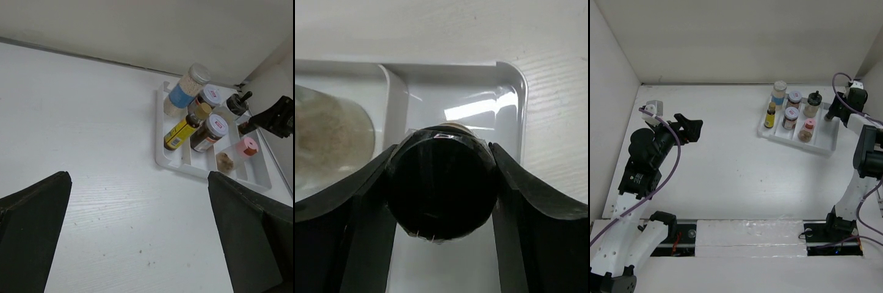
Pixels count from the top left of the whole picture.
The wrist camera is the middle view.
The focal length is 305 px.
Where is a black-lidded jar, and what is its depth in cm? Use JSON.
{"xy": [441, 185], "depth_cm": 11.0}
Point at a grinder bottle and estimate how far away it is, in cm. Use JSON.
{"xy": [302, 136], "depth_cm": 14.3}
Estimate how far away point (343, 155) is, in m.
0.185
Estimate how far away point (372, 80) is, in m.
0.229
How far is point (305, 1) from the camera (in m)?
0.255
